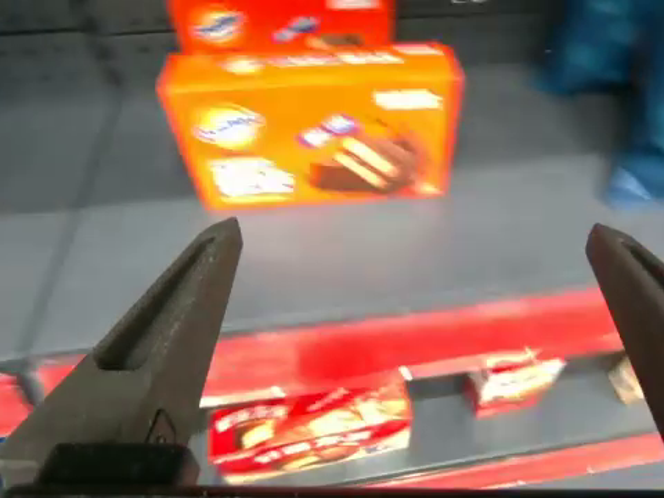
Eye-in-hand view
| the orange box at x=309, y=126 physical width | 10 cm |
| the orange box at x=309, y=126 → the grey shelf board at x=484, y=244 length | 14 cm |
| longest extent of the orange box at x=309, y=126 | 18 cm |
